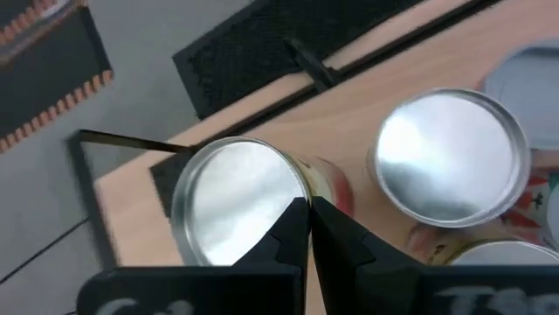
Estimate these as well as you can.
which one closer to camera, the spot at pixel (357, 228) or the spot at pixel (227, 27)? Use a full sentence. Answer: Between the spot at pixel (357, 228) and the spot at pixel (227, 27), the lens is nearest to the spot at pixel (357, 228).
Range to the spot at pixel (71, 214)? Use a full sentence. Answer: The range from the camera to the spot at pixel (71, 214) is 140.3 centimeters.
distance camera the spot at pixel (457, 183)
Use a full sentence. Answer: The camera sees the spot at pixel (457, 183) at a depth of 13.5 centimeters.
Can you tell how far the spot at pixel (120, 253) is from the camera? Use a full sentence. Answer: The z-distance from the camera to the spot at pixel (120, 253) is 34.7 centimeters.
